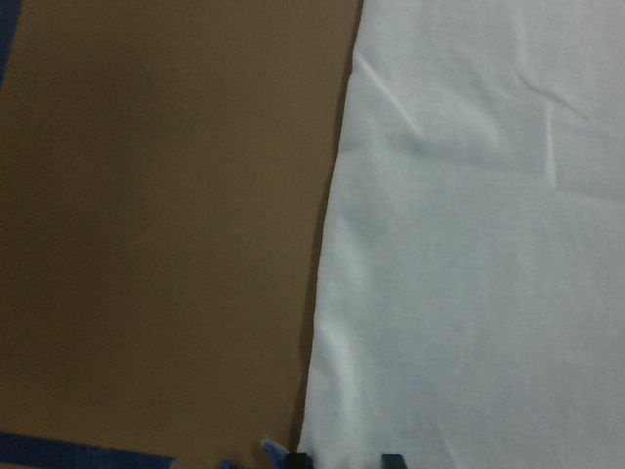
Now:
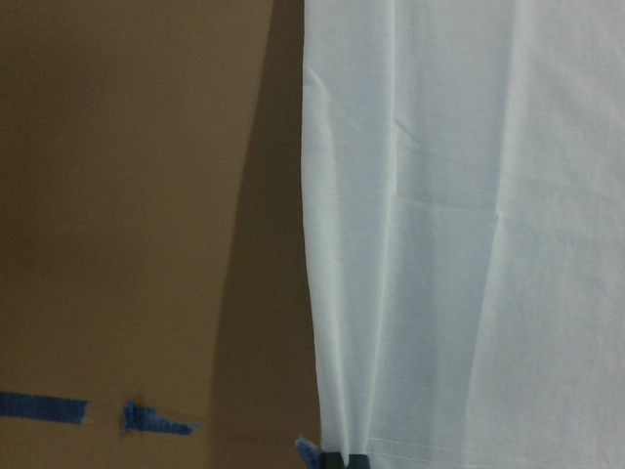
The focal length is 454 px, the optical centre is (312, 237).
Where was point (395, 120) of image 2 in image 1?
[551, 93]
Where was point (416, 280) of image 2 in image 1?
[586, 302]
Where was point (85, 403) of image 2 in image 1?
[170, 459]
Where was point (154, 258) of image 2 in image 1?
[251, 274]
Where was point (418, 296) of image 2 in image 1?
[590, 323]
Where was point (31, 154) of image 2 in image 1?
[104, 149]
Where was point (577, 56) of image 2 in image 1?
out of view
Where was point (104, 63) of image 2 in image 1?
[188, 36]
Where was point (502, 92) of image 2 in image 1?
out of view
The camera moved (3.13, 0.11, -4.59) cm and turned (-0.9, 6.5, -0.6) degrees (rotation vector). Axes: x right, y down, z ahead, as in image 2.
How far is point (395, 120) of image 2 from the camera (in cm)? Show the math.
Same point in image 1: (551, 93)
Lens distortion: small
Without the rotation = (551, 93) rotated by (0.9, -6.5, 0.6) degrees = (491, 95)
Disparity in x = 491 - 395 = 96 px
Pixels from centre = 491 - 312 = 179 px
Depth = (focal length · move right - pixels from centre · move ahead) / disparity = (454 · 3.13 - 179 · (-4.59)) / 96 = (1421.02 - (-821.61)) / 96 = 2242.63 / 96 = 23.4 cm
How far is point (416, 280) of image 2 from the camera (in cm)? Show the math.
Same point in image 1: (586, 302)
Lens distortion: small
Without the rotation = (586, 302) rotated by (0.9, -6.5, 0.6) degrees = (519, 294)
Disparity in x = 519 - 416 = 103 px
Pixels from centre = 519 - 312 = 207 px
Depth = (focal length · move right - pixels from centre · move ahead) / disparity = (454 · 3.13 - 207 · (-4.59)) / 103 = (1421.02 - (-950.13)) / 103 = 2371.15 / 103 = 23.0 cm
